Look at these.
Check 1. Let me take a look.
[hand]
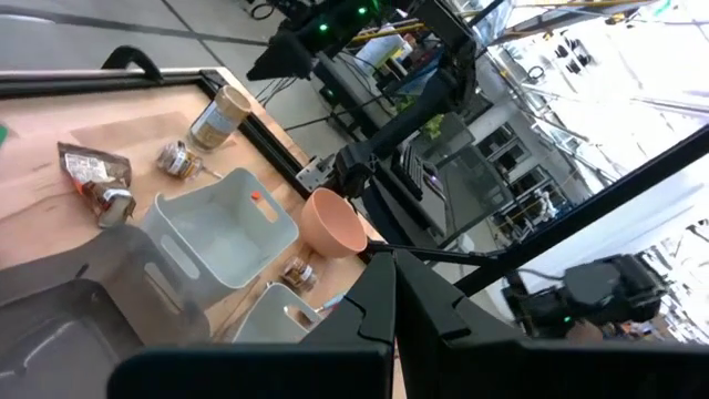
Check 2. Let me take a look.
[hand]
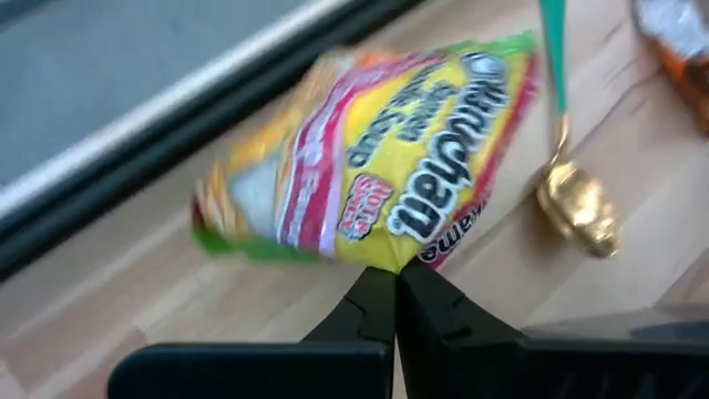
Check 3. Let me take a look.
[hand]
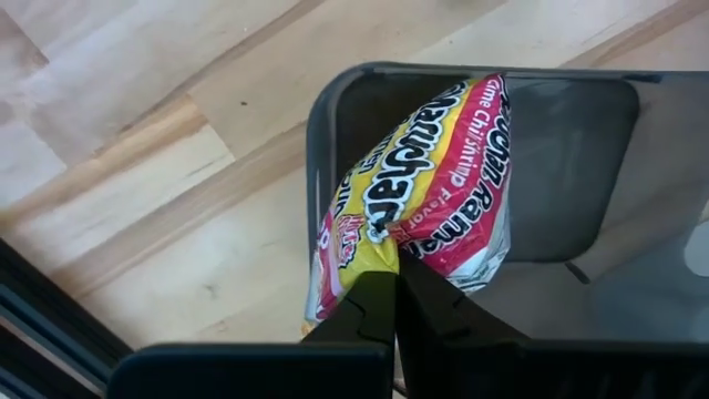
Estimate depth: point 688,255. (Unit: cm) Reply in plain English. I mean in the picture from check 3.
By my estimate, point 688,255 is 25 centimeters from the camera.
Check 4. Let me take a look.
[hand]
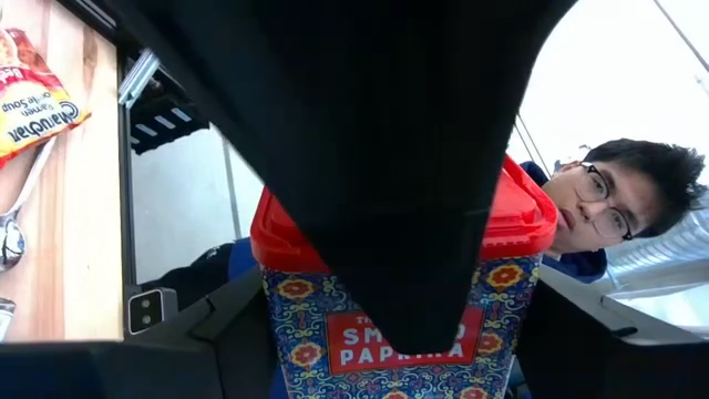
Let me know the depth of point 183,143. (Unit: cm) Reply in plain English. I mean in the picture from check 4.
The depth at point 183,143 is 213 centimeters.
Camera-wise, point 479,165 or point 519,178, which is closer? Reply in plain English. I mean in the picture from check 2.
Looking at point 479,165 and point 519,178, what sits nearer the lens is point 479,165.
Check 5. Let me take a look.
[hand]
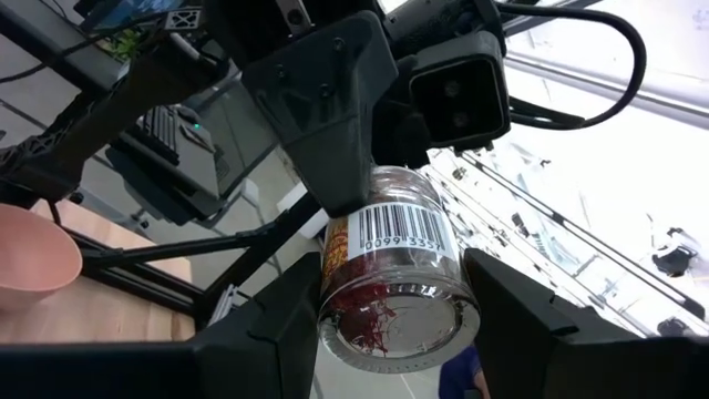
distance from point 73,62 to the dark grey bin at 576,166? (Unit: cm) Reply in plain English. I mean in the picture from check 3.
In the real scene, point 73,62 and the dark grey bin at 576,166 are separated by 28 centimeters, point to point.
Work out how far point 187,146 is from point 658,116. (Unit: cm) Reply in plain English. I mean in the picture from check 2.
The vector from point 187,146 to point 658,116 has a length of 29 centimeters.
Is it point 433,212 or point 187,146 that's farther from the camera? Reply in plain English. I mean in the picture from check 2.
Checking point 433,212 against point 187,146, the farther from the camera turns out to be point 187,146.
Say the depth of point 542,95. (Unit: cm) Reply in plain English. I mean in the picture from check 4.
Point 542,95 lies at roughly 332 centimeters from the camera.
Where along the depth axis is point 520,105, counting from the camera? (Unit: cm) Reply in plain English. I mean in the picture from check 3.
The estimated depth of point 520,105 from the camera is 20 centimeters.
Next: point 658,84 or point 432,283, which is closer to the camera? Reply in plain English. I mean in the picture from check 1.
Comparing point 658,84 with point 432,283, the nearer to the camera is point 432,283.
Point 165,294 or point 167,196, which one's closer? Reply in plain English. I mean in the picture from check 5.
Out of point 167,196 and point 165,294, closest to the camera is point 165,294.
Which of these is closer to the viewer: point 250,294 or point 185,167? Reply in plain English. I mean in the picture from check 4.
Of point 250,294 and point 185,167, the one in front from the camera's view is point 250,294.
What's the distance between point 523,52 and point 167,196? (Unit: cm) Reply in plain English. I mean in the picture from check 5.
As the crow flies, point 523,52 to point 167,196 is 307 centimeters.
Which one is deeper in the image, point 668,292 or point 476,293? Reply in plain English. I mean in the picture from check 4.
Between point 476,293 and point 668,292, the more distant from the lens is point 668,292.
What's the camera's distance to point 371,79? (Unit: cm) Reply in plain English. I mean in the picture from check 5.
The estimated depth of point 371,79 from the camera is 14 centimeters.
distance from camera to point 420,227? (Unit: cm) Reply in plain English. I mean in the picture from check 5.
The photo places point 420,227 at a depth of 10 centimeters.
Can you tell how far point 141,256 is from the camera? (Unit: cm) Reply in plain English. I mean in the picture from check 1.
Relative to the camera, point 141,256 sits at a depth of 35 centimeters.
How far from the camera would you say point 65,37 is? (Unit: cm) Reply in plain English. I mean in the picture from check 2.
From the lens, point 65,37 is about 21 centimeters away.
